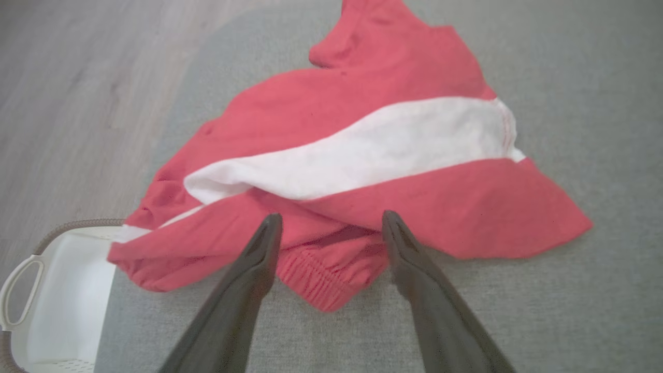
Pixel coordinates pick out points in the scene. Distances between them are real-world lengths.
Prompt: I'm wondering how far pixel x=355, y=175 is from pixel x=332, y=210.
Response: about 2 centimeters

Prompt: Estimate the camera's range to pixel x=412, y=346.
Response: about 12 centimeters

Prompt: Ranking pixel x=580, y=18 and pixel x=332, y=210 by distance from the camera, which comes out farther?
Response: pixel x=580, y=18

